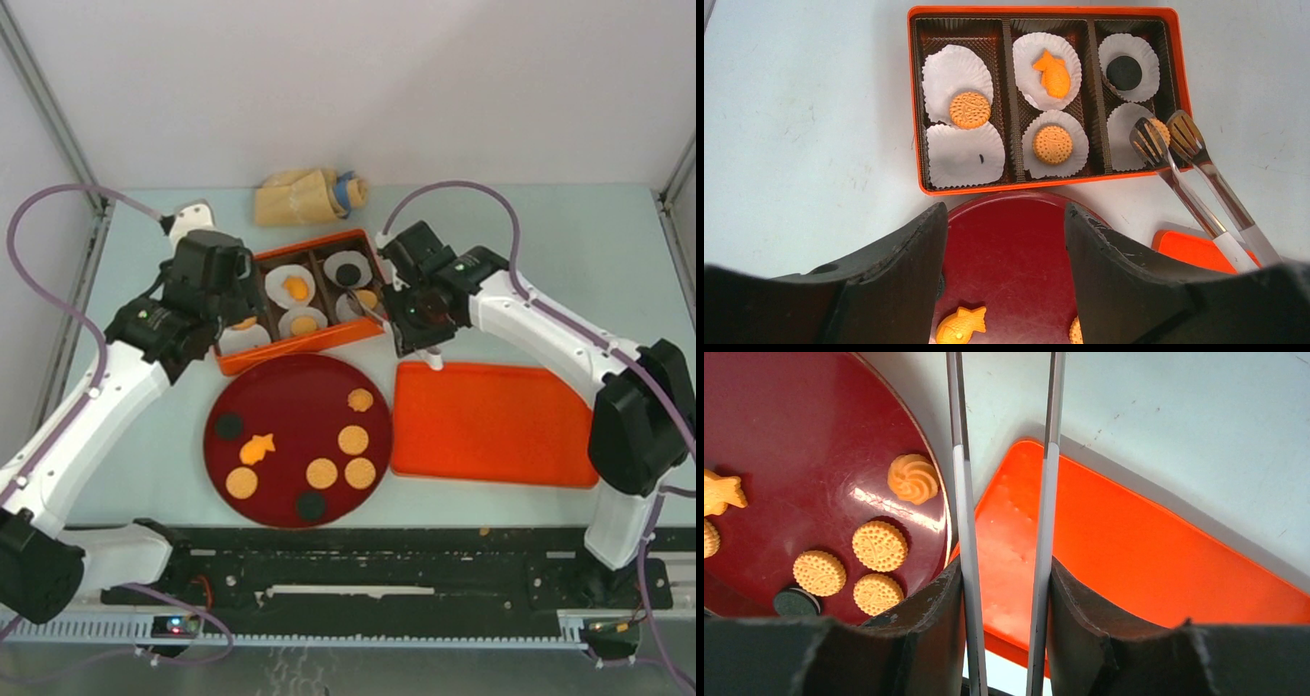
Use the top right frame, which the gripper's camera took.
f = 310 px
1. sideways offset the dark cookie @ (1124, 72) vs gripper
right 6.1 inches
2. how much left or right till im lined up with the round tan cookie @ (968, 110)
left 1.7 inches
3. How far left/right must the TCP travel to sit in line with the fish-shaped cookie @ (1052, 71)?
right 2.3 inches
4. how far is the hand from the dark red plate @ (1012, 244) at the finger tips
roughly 9.0 inches
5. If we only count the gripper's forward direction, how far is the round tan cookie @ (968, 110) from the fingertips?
roughly 7.9 inches
